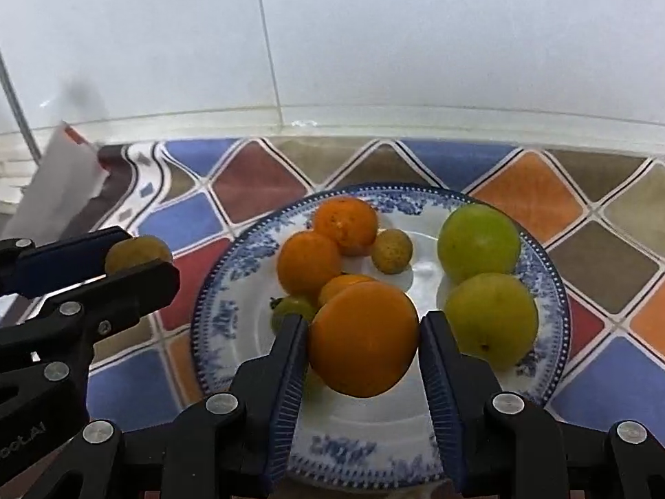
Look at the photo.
The blue-and-white plate vs the orange @ <363, 336>, which is nearer the lens? orange
what is distance of the yellow-green fruit @ <489, 312> to the camera
Give it in cm. 18.6
is the orange @ <363, 336> over 7.2 cm wide
Answer yes or no. No
